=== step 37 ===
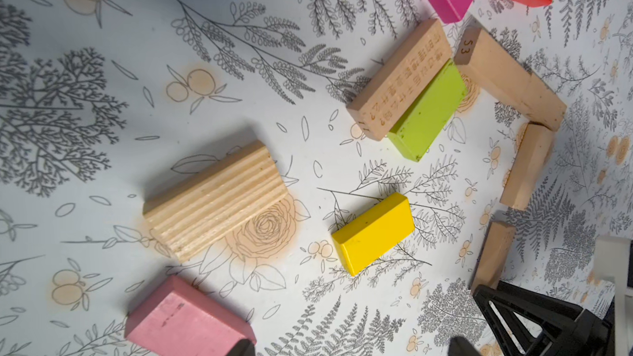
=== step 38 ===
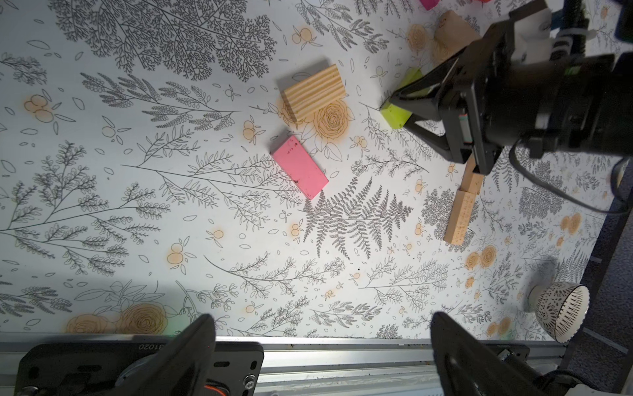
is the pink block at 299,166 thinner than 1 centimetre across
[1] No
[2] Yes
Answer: [1] No
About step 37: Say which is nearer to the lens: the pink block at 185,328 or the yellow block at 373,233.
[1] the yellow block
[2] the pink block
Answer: [2] the pink block
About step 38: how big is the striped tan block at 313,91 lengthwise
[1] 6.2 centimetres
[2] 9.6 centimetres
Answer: [1] 6.2 centimetres
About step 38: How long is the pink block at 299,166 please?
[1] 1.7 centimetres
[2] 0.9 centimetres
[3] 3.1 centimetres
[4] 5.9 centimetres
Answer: [4] 5.9 centimetres
